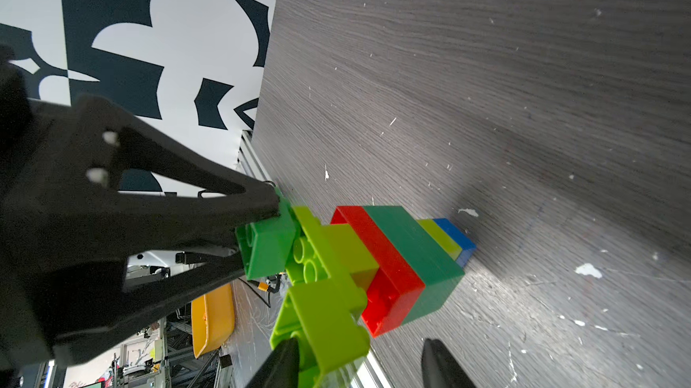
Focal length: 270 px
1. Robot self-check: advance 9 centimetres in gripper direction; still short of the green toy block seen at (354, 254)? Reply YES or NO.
NO
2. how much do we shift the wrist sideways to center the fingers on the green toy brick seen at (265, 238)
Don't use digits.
Five centimetres left
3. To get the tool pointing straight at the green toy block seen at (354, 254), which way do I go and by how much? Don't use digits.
One centimetre left, one centimetre up
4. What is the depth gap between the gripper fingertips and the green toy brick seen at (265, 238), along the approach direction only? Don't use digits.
Four centimetres
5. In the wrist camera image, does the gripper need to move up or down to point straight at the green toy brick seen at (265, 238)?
Up
